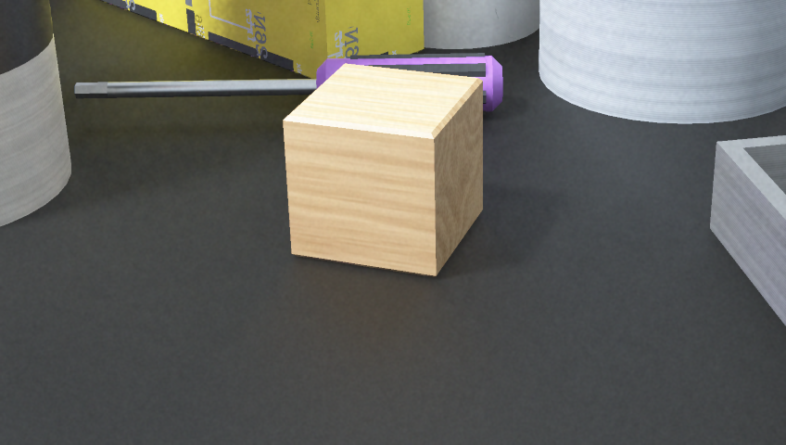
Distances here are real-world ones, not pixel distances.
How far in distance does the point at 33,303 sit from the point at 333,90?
8.8cm

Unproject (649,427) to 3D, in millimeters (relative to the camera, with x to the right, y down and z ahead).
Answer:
(51, 41, 299)

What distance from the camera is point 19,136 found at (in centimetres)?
38.4

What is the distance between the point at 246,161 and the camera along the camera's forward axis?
0.42 meters

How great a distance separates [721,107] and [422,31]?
10.8cm

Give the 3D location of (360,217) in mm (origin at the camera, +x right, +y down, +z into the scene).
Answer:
(-8, -1, 356)

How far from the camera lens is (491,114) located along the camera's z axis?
1.461ft

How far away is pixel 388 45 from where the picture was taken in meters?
0.48

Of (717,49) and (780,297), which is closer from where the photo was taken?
(780,297)

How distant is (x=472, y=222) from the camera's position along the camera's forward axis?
1.242 ft

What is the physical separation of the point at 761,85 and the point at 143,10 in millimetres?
222

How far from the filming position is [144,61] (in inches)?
19.43

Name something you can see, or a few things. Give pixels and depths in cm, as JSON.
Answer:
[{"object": "block", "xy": [385, 168], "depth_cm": 34.7}]

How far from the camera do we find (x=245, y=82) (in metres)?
0.44

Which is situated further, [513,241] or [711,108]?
[711,108]

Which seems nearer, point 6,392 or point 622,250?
point 6,392

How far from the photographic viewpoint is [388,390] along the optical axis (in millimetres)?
314

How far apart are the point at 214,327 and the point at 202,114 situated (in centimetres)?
12.7
